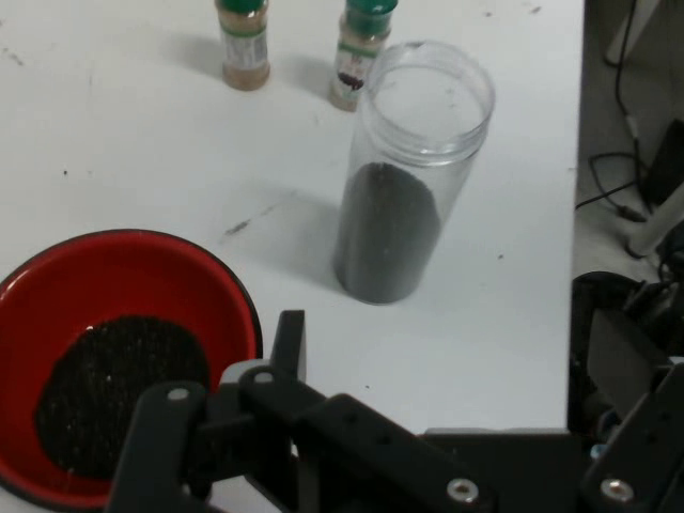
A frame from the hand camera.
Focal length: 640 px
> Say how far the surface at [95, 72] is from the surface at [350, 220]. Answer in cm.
About 26.6 cm.
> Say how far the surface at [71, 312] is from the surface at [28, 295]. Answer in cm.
About 3.1 cm.
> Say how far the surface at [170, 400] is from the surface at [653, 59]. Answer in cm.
About 146.9 cm.
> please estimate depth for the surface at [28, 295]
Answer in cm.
I'd estimate 36.5 cm.
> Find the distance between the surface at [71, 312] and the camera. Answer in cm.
Depth: 39.0 cm.
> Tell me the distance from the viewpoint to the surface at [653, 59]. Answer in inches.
That's 53.3 in.
